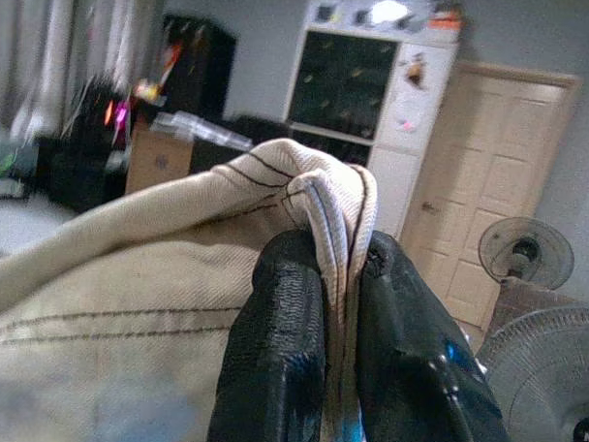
- Range to the point at (289, 315)? Reply in plain English.
- The depth is 6.3 centimeters.
- Range to the point at (91, 371)? Reply in plain English.
- The depth is 10.2 centimeters.
- Range to the point at (72, 302)? Reply in plain English.
- The depth is 10.7 centimeters.
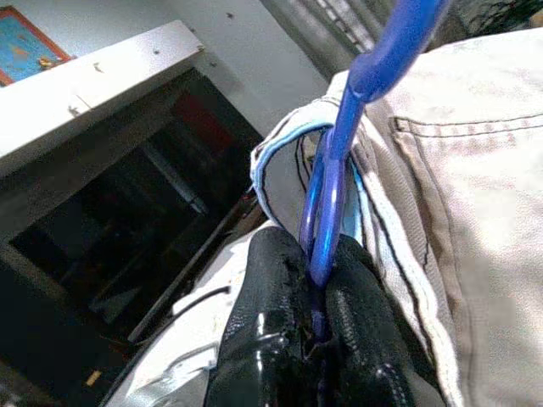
- Range to the point at (386, 251)? Reply in plain English.
- The depth is 8.5 centimeters.
- Range to the point at (337, 124)? Reply in plain English.
- The depth is 6.9 centimeters.
- Range to the point at (308, 199)? Reply in plain English.
- The depth is 9.0 centimeters.
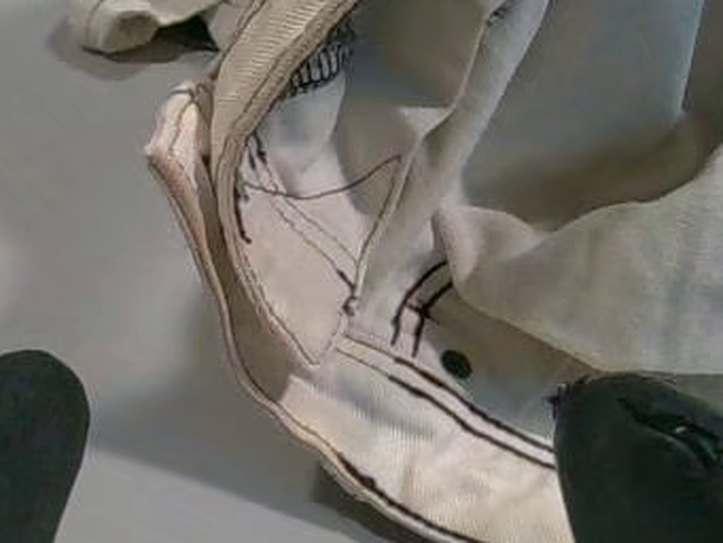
- Range to the point at (569, 147)? Reply in plain English.
- The depth is 22.5 centimeters.
- Range to the point at (7, 376)? Reply in plain English.
- The depth is 8.5 centimeters.
- Range to the point at (422, 119)? Reply in plain English.
- The depth is 20.5 centimeters.
